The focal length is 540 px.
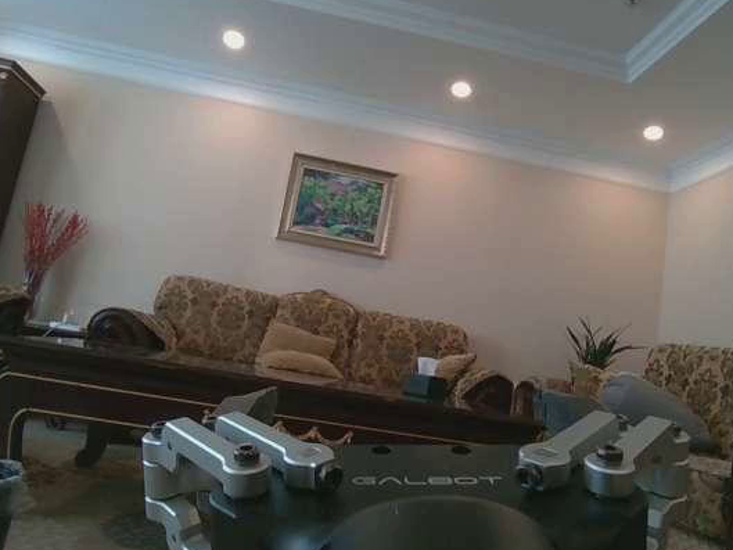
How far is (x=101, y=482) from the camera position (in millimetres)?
2066

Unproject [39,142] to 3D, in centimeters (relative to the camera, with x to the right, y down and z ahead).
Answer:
(-227.8, -92.9, 380.8)

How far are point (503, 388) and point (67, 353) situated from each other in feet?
7.08

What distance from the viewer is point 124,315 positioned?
2.80m

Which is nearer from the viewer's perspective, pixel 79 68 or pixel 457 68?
pixel 457 68

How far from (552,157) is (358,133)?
1.54 metres

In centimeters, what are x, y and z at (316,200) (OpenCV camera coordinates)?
(-36.1, -54.5, 396.2)

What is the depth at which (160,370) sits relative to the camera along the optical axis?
161.5 cm

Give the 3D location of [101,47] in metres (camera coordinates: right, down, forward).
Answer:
(-1.903, -1.638, 3.918)

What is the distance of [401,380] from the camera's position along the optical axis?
3.37 meters

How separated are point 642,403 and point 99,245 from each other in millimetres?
3431

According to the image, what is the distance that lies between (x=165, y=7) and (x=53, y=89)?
3.824 feet

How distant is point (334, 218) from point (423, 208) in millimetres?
667

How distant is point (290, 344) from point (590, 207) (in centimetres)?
256.7

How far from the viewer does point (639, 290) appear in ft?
13.57

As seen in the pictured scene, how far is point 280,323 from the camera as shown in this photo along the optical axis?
3.49m

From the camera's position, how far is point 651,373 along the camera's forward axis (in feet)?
8.93

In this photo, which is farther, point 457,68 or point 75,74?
point 75,74

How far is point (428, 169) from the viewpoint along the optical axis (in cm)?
410.0

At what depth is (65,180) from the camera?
12.435 feet
